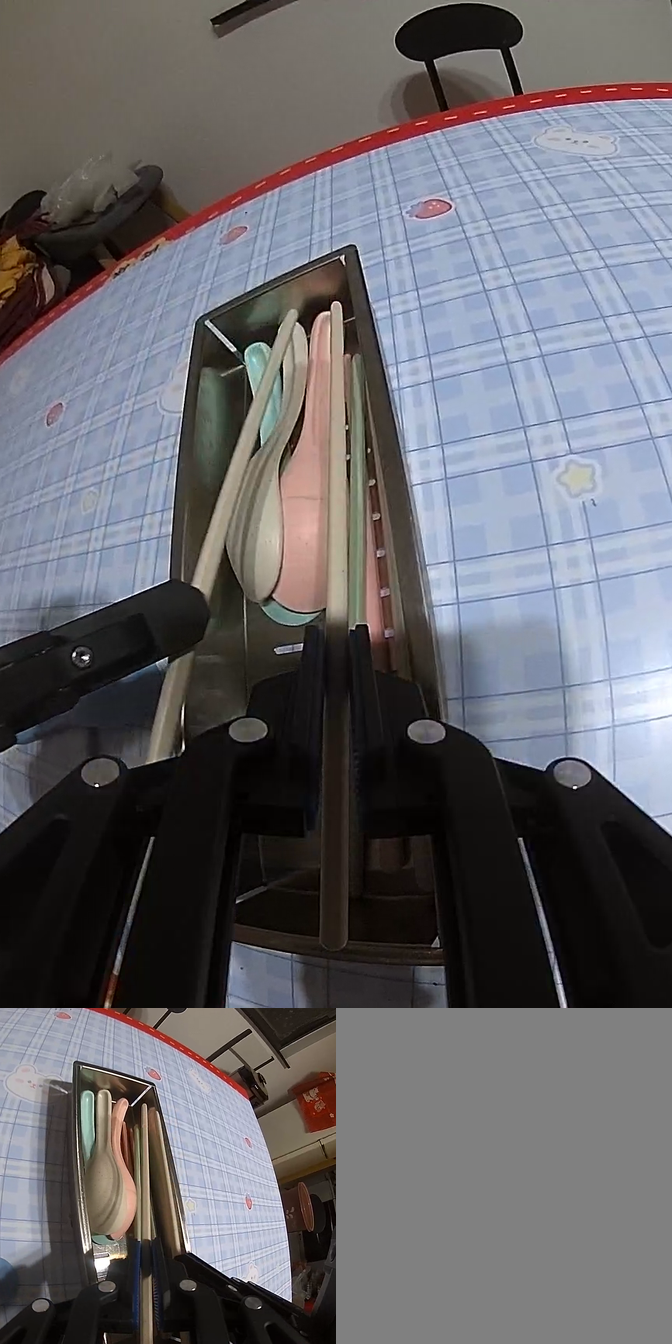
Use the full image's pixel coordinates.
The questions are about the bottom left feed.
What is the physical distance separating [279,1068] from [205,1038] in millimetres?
717

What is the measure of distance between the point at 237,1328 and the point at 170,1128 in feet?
0.830

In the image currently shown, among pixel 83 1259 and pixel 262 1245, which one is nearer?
pixel 83 1259

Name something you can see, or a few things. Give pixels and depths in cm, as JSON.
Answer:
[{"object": "tray", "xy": [80, 1166], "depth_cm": 13.8}]

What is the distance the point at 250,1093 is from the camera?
3.773 feet

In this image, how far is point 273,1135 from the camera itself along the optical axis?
169.0cm

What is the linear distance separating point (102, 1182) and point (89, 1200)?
0.66 inches

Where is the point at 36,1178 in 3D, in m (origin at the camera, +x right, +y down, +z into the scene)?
(-0.107, 0.000, 0.149)

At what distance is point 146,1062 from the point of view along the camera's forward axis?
310 millimetres

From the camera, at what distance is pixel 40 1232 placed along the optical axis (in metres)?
0.137

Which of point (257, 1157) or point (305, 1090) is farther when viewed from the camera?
point (305, 1090)

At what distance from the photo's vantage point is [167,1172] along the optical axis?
197 mm

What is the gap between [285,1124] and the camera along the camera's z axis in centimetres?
160.2

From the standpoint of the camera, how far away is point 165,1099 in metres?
0.303

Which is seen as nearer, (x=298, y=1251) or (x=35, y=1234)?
(x=35, y=1234)

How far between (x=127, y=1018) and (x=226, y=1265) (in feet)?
1.590

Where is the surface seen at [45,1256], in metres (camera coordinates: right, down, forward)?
(-0.093, 0.061, 0.133)

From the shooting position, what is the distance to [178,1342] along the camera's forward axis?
158 millimetres
